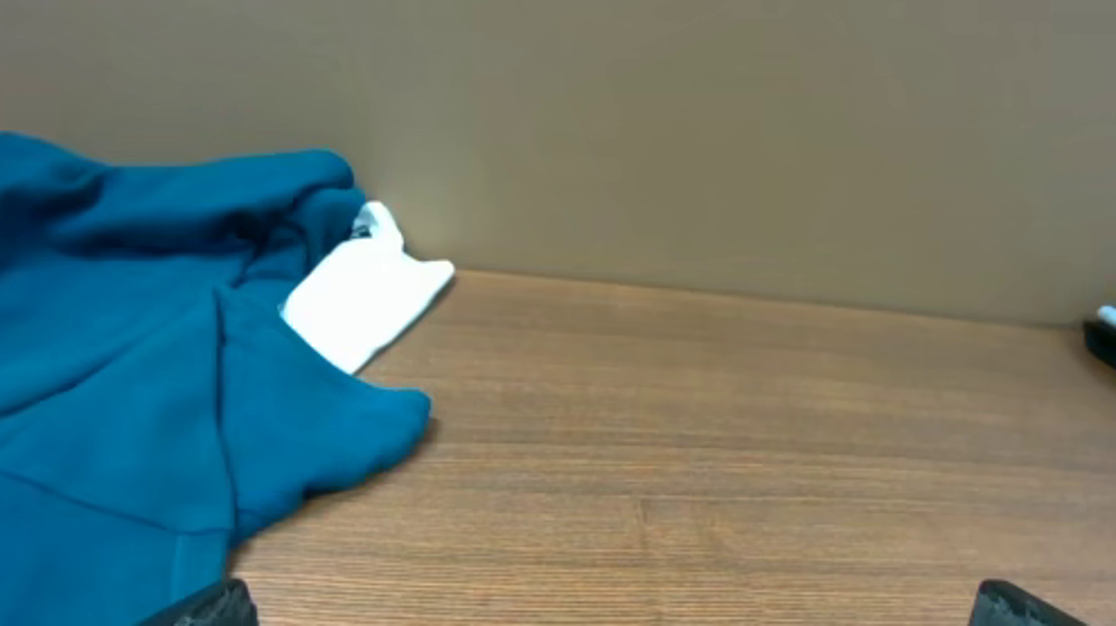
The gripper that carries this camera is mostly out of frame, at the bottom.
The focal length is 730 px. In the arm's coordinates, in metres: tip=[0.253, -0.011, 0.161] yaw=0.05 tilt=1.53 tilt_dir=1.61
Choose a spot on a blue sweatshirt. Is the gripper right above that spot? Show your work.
Blue sweatshirt: pixel (129, 422)
Where the gripper would land: below the picture
Error right in the picture ≈ -0.198 m
Error up in the picture ≈ 0.202 m
Picture right, in the arm's axes = (cos(yaw), sin(yaw)) = (cos(0.05), sin(0.05)) = (0.999, 0.050)
Picture up, in the arm's axes = (-sin(yaw), cos(yaw)) = (-0.050, 0.999)
Move = error right × picture right + error up × picture up = -0.198 × (0.999, 0.050) + 0.202 × (-0.050, 0.999) = (-0.208, 0.192) m
Goal = tip + move = (0.253, -0.011) + (-0.208, 0.192) = (0.045, 0.181) m
Distance to move = √((-0.208)² + 0.192²) = 0.283 m
Lined up (within 0.02 m)? 0.283 ≥ 0.02, so no
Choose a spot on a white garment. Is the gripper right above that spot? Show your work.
White garment: pixel (364, 296)
Where the gripper would land: below the picture
Error right in the picture ≈ -0.147 m
Error up in the picture ≈ 0.380 m
Picture right, in the arm's axes = (cos(yaw), sin(yaw)) = (cos(0.05), sin(0.05)) = (0.999, 0.050)
Picture up, in the arm's axes = (-sin(yaw), cos(yaw)) = (-0.050, 0.999)
Move = error right × picture right + error up × picture up = -0.147 × (0.999, 0.050) + 0.380 × (-0.050, 0.999) = (-0.166, 0.372) m
Goal = tip + move = (0.253, -0.011) + (-0.166, 0.372) = (0.087, 0.361) m
Distance to move = √((-0.166)² + 0.372²) = 0.407 m
Lined up (within 0.02 m)? 0.407 ≥ 0.02, so no
